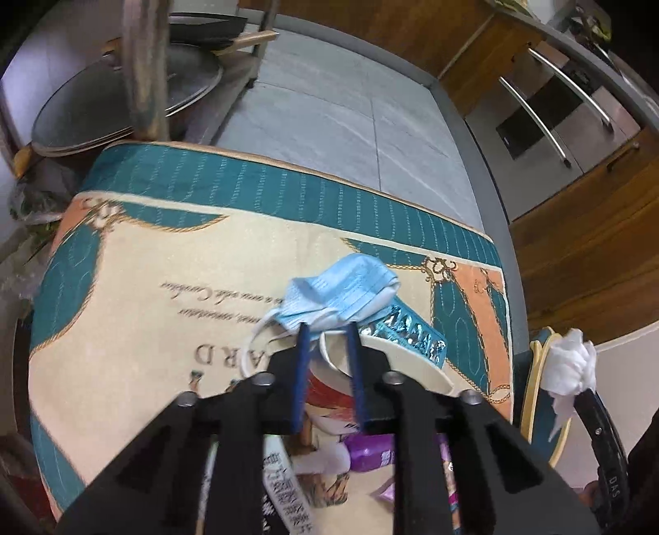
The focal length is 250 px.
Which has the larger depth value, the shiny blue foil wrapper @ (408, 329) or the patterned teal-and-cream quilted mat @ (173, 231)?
the shiny blue foil wrapper
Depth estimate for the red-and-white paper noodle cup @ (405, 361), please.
about 14.8 cm
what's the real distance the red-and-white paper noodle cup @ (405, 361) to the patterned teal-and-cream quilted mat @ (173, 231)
about 18.5 cm
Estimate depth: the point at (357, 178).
about 58.8 cm
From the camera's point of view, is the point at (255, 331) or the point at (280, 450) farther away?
the point at (255, 331)
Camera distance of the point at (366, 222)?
about 22.9 cm
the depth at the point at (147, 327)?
about 13.4 cm
